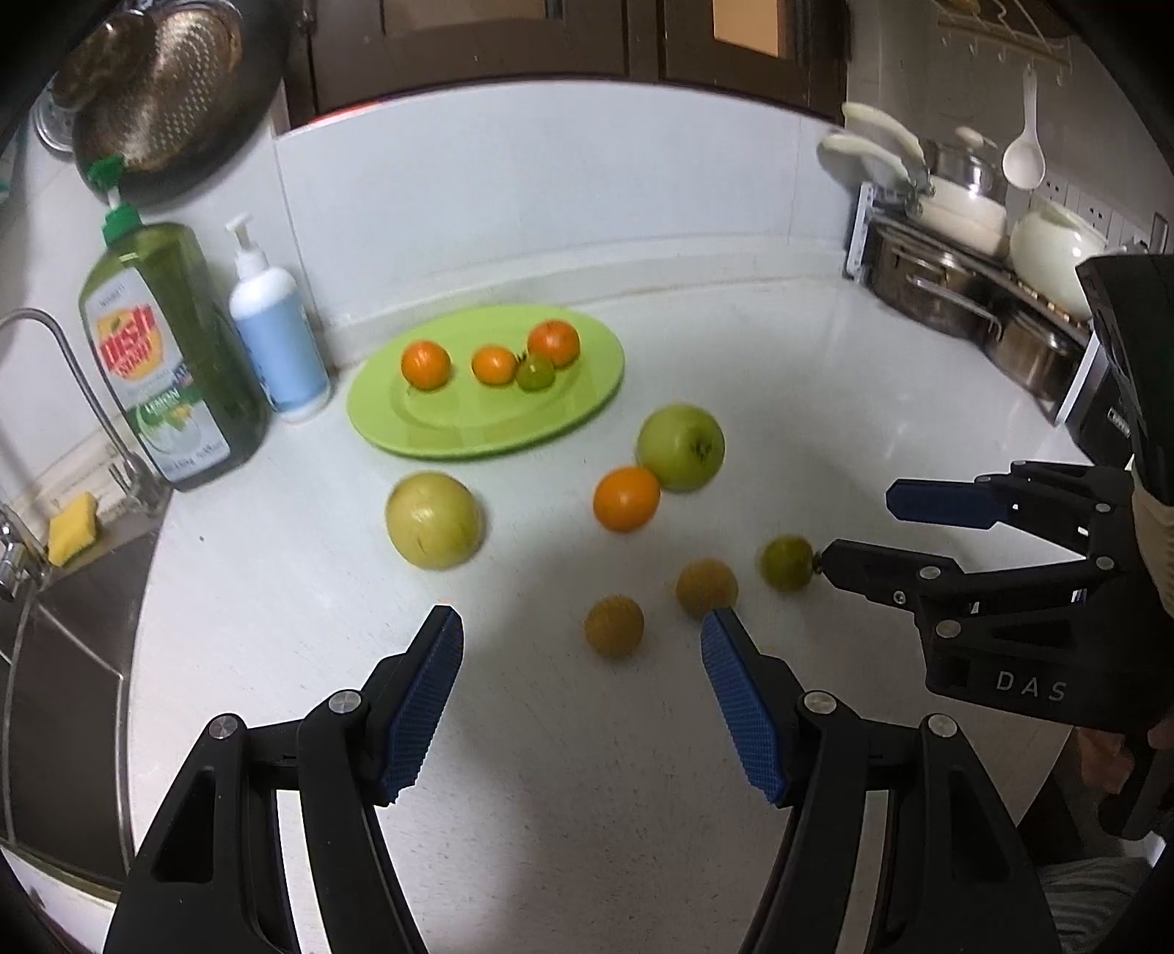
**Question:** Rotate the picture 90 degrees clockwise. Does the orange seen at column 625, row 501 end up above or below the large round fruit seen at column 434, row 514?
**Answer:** below

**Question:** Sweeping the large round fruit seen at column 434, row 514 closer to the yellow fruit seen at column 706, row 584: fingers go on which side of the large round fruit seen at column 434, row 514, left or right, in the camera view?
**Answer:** left

